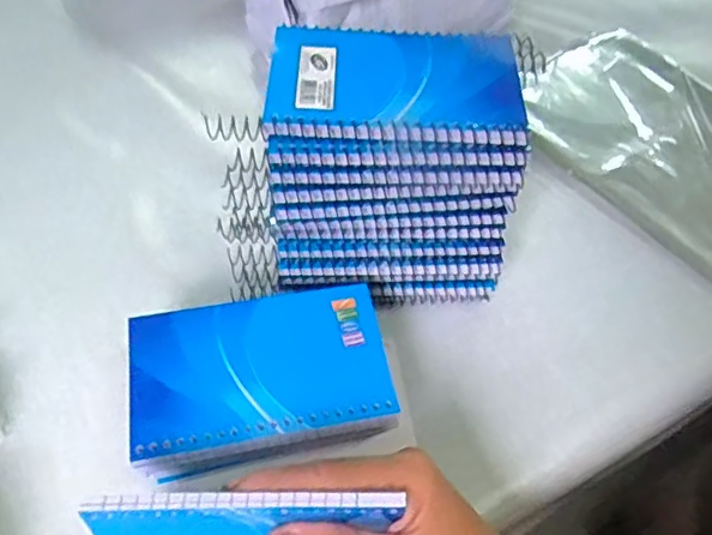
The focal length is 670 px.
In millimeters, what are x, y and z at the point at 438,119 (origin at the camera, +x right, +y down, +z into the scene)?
(40, -72, 329)

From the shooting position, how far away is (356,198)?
0.348m

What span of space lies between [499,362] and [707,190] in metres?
0.235

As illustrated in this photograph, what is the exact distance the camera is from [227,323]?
35.7 centimetres

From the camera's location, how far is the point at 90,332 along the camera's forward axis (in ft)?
1.330

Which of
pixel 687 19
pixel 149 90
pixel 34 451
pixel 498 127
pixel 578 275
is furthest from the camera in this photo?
pixel 687 19

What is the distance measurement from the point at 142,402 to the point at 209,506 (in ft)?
0.267

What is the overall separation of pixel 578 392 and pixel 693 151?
24.6cm

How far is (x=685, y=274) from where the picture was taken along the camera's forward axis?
0.444 meters

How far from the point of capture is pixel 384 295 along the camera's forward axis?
0.409m

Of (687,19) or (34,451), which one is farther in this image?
(687,19)

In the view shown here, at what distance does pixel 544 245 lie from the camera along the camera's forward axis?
1.495 ft

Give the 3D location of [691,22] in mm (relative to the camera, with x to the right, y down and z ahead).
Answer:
(327, -239, 656)

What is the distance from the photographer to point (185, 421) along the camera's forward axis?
0.324 meters

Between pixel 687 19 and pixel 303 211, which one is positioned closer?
pixel 303 211

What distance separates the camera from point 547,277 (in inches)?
17.39

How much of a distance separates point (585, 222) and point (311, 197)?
0.221 m

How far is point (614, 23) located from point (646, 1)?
0.155 feet

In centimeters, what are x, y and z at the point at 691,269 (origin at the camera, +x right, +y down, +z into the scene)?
(22.2, 0.1, 44.6)

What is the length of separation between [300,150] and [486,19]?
28.2cm

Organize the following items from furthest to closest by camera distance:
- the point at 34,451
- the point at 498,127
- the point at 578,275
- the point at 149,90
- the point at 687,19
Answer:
1. the point at 687,19
2. the point at 149,90
3. the point at 578,275
4. the point at 34,451
5. the point at 498,127

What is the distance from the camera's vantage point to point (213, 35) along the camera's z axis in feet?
1.878

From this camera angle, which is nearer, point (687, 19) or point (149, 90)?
point (149, 90)
